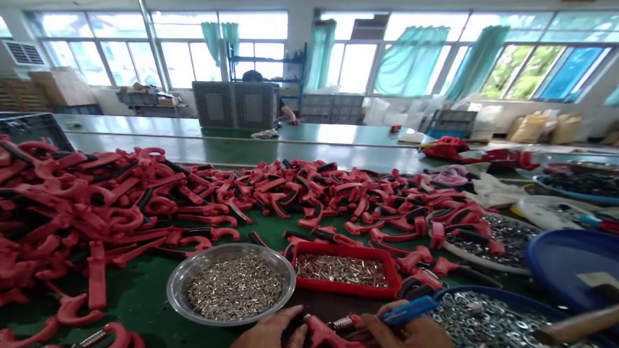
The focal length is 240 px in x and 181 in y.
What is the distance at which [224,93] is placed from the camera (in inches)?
71.94

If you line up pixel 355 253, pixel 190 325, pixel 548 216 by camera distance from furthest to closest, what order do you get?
pixel 548 216
pixel 355 253
pixel 190 325

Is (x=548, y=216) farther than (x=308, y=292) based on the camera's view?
Yes

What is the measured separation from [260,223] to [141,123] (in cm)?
811.2

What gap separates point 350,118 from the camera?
5444mm

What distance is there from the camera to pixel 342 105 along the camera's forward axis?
17.418 feet

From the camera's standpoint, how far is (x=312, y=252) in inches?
17.44

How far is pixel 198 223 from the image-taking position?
1.765ft

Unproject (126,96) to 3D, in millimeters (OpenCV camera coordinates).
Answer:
(-3846, -2104, 5174)

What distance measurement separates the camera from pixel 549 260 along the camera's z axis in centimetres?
44.2

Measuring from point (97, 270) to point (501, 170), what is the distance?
1617 mm

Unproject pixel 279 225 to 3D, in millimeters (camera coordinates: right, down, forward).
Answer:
(-74, 169, 564)

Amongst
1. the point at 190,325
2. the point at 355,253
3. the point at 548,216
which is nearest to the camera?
the point at 190,325

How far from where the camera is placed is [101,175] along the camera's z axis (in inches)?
18.87

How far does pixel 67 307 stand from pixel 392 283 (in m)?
0.494

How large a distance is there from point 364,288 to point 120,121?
8071 mm

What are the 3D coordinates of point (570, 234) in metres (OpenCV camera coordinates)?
(0.516, 0.166, 0.512)

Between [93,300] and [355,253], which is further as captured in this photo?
[355,253]

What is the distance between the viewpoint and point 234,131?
1959mm

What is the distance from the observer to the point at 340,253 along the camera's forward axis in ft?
1.458

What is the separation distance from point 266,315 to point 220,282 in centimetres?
11.9

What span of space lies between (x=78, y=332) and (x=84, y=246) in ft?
0.661
